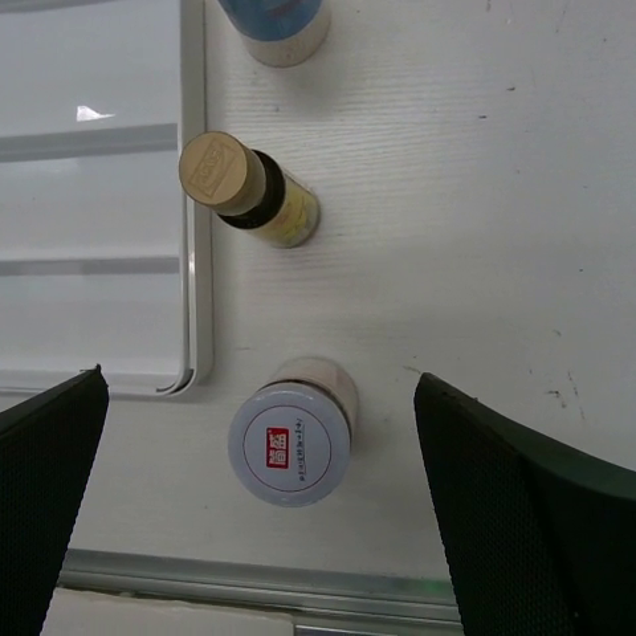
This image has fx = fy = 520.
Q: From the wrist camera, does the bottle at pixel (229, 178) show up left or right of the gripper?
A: left
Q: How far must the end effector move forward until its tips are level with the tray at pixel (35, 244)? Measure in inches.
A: 7.7
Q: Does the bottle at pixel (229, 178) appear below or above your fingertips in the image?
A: above
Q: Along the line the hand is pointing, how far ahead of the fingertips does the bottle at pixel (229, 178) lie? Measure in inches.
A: 3.2
